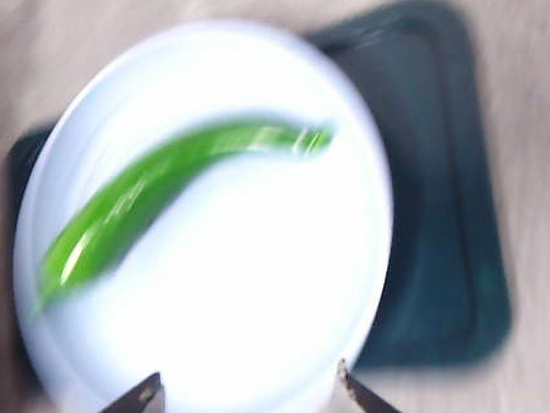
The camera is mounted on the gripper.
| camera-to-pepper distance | 276 millimeters |
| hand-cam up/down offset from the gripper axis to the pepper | 9 millimeters up |
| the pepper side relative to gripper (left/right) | left |
